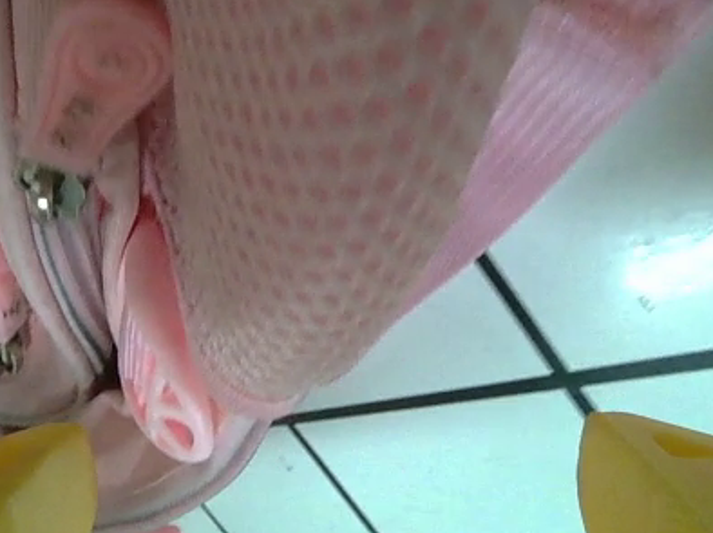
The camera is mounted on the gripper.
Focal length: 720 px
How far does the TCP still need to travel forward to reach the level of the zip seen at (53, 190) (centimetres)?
3.0cm

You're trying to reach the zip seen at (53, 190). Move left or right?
Left

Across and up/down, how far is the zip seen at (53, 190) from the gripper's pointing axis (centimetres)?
Left: 4.2cm, up: 2.4cm

